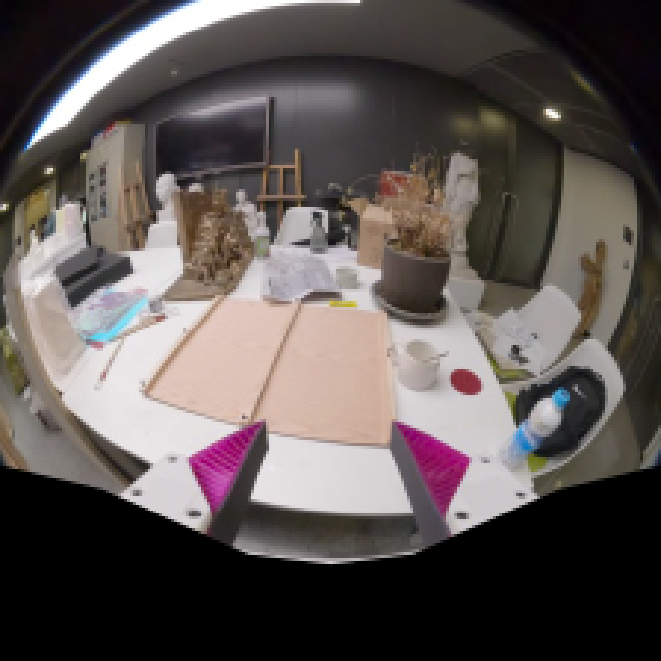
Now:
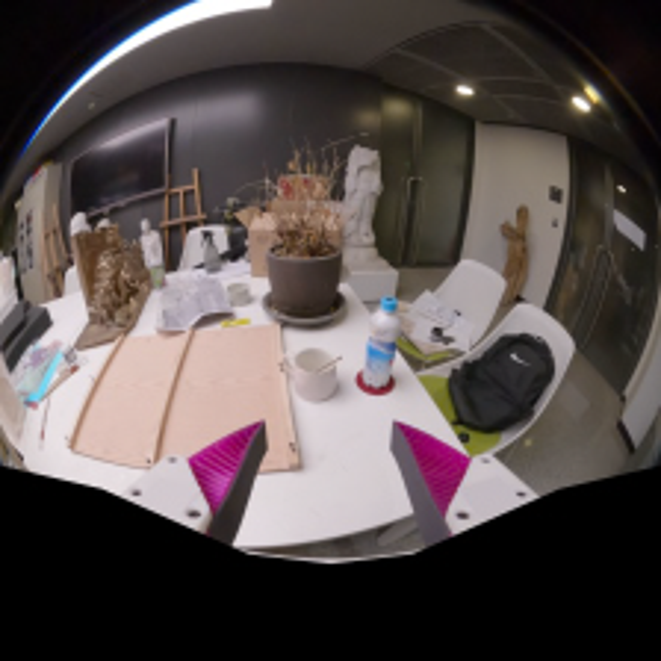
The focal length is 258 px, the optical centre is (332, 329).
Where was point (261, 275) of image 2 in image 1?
[367, 264]
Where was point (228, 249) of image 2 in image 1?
[327, 232]
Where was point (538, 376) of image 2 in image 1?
[591, 411]
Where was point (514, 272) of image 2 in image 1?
[588, 307]
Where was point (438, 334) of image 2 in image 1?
[515, 353]
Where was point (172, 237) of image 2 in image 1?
[268, 211]
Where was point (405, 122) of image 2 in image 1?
[500, 136]
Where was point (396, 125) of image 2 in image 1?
[492, 137]
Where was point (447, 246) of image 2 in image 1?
[531, 267]
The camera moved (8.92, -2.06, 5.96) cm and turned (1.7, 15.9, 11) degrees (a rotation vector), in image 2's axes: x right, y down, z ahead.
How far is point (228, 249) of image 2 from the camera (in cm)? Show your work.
Same point in image 1: (327, 232)
Lens distortion: too large to triangulate
Depth ≈ 184.8 cm
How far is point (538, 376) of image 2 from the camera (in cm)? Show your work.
Same point in image 1: (591, 411)
Lens distortion: too large to triangulate
Depth ≈ 70.2 cm
